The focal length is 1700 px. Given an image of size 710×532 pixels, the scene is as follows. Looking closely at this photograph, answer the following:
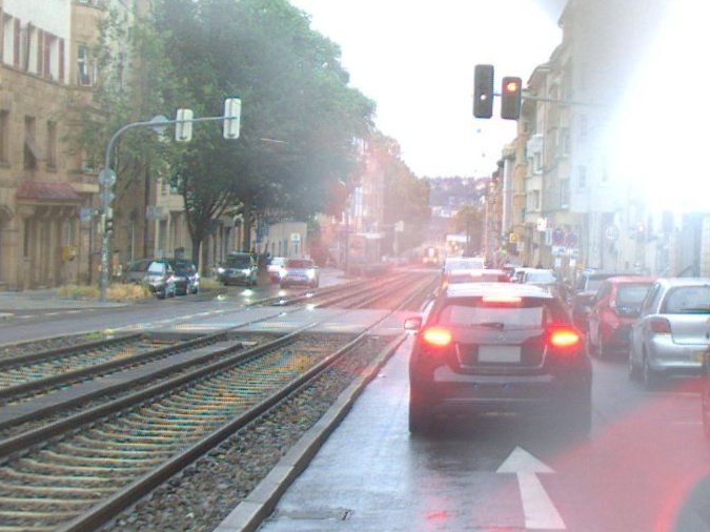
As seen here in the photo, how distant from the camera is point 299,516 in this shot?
11.0m

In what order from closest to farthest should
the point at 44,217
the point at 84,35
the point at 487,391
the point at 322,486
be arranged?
1. the point at 322,486
2. the point at 487,391
3. the point at 44,217
4. the point at 84,35

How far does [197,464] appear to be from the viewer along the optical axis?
548 inches

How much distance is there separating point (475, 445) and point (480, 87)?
28318 millimetres

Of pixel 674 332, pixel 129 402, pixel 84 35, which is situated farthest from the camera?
pixel 84 35

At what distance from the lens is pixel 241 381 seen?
24881mm

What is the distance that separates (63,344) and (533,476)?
1959 cm

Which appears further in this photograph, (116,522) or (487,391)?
(487,391)

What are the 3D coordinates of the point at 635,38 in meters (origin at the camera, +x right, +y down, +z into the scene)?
(11.57, -8.96, 69.32)

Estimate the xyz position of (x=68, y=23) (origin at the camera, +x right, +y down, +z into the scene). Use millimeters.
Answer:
(-11320, -9206, 69056)

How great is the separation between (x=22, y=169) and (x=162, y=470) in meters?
50.0

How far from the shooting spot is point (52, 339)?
31335 mm

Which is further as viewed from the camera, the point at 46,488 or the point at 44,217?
the point at 44,217

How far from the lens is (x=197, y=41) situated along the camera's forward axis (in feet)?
257

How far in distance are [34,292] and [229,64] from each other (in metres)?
19.1

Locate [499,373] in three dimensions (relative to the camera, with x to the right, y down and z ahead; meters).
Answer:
(1.32, 0.95, 15.56)

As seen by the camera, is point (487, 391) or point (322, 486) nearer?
point (322, 486)

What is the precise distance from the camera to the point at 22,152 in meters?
62.5

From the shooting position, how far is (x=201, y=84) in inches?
3054

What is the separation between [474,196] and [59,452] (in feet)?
14.1

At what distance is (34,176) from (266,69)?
58.7 feet

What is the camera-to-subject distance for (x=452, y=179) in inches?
618

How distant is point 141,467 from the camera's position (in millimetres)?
14042
